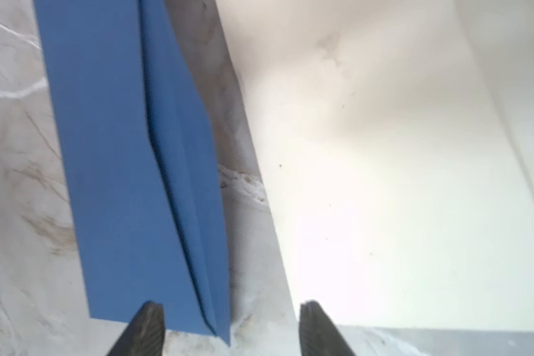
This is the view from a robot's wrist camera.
How far in front of the tool tip does the envelope at x=133, y=124 sit along the tool axis, ignoring sideways offset? Roughly is fine. Answer in a sentence.
I'd say 5 in.
